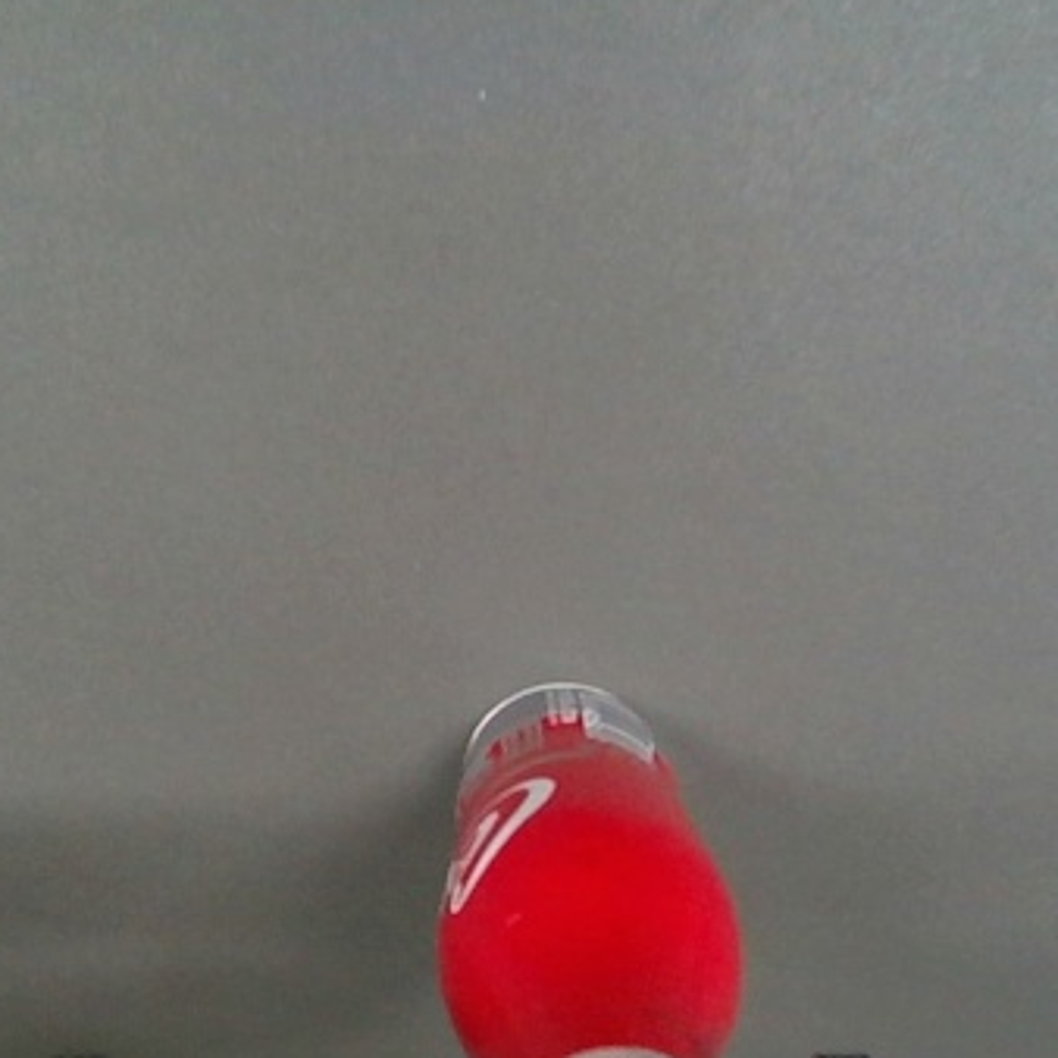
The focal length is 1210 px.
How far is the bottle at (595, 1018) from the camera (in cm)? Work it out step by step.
Actual size ≈ 4.2 cm
Endpoints: (453, 1023), (738, 1014)
Size in pixels = √((738 − 453)² + (1023 − 1014)²) = 285 px
Depth = focal length × actual size / size in pixels = 1210 × 4.2 / 285 = 17.8 cm
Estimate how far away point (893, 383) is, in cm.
29.3
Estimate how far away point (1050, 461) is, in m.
0.297
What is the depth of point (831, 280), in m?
0.288
